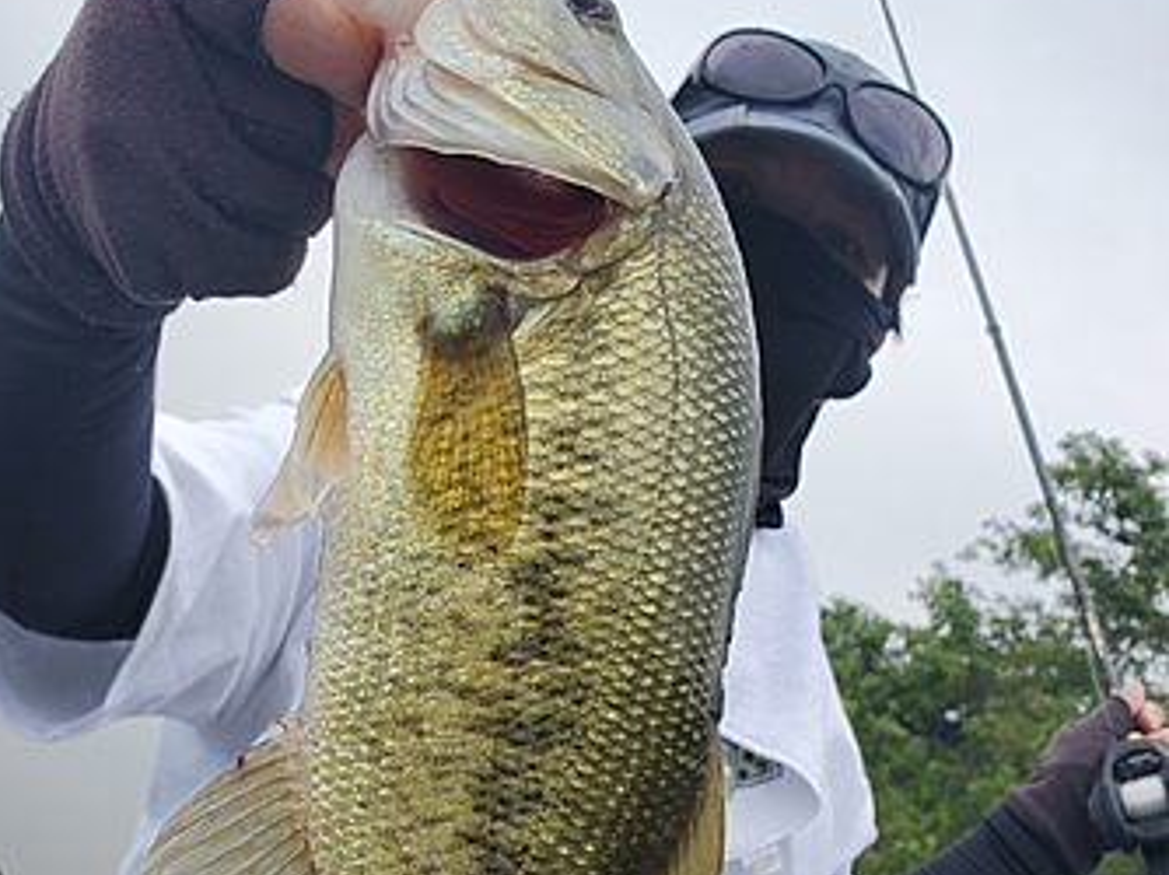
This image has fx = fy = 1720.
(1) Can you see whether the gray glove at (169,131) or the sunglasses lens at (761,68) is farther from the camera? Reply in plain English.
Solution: Of the gray glove at (169,131) and the sunglasses lens at (761,68), the more remote from the camera is the sunglasses lens.
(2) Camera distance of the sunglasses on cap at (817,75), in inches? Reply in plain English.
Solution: The sunglasses on cap at (817,75) has a depth from the camera of 36.2 in.
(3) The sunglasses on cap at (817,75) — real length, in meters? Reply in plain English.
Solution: The actual length of the sunglasses on cap at (817,75) is close to 0.142 m.
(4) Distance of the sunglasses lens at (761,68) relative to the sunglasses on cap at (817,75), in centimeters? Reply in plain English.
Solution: The distance of the sunglasses on cap at (817,75) from the sunglasses lens at (761,68) is about 3.0 cm.
